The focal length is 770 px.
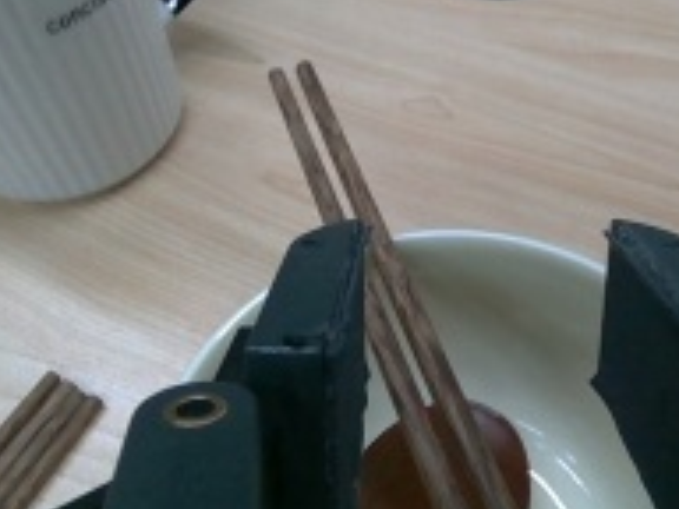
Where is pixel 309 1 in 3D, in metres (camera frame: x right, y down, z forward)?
(-0.012, -0.113, 0.343)

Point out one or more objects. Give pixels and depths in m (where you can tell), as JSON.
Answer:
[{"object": "bowl", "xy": [564, 341], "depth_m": 0.181}, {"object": "chopsticks", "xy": [380, 270]}]

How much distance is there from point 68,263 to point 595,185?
0.184 m

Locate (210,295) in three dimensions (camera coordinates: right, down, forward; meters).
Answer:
(-0.041, 0.013, 0.256)

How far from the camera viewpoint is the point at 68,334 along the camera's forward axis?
253 mm

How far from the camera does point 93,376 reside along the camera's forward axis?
24.4 centimetres

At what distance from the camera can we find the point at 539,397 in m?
0.196

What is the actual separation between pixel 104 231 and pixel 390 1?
159 mm

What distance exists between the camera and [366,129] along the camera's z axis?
0.962 feet

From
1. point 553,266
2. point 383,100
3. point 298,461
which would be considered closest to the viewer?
point 298,461

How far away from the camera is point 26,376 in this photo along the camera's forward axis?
246 millimetres

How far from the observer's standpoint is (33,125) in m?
0.251

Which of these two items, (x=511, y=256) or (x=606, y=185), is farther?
(x=606, y=185)

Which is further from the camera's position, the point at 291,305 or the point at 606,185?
the point at 606,185

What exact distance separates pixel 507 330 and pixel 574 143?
0.120 metres

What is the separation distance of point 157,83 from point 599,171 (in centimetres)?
16.0

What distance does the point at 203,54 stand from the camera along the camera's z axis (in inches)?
12.89

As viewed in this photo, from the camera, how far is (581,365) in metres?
0.183
